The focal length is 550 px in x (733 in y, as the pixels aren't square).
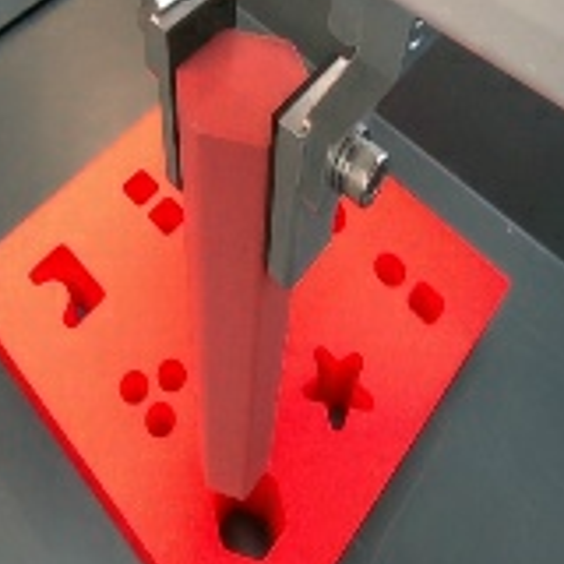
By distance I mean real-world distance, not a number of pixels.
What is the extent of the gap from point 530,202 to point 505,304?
0.202ft

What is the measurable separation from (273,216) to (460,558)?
0.247 m

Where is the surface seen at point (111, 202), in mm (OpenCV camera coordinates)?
(-105, -37, 331)

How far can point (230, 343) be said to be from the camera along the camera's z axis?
16.0 centimetres

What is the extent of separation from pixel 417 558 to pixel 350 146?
0.800 feet

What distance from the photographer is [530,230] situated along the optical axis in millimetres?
424

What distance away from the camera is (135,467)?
0.856ft

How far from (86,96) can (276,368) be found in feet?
1.093

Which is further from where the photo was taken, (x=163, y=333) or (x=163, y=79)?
(x=163, y=333)

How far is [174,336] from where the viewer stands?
296 mm

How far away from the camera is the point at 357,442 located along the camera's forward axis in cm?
28.3

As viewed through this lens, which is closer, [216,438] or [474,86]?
[216,438]

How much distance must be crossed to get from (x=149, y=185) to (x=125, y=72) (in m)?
0.147

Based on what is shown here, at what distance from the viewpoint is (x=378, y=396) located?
0.971 ft

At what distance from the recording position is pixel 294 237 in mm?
127

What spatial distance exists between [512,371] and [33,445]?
303 millimetres

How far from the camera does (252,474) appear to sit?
21.2 cm

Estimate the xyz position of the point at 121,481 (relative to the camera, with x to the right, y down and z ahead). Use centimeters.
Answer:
(-7.8, 7.3, 25.7)

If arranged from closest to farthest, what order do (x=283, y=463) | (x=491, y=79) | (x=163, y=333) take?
(x=283, y=463), (x=163, y=333), (x=491, y=79)

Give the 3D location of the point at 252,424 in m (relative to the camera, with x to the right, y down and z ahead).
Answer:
(-0.010, 0.036, 0.184)

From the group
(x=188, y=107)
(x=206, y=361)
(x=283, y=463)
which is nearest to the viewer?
(x=188, y=107)

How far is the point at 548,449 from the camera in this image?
1.152 ft
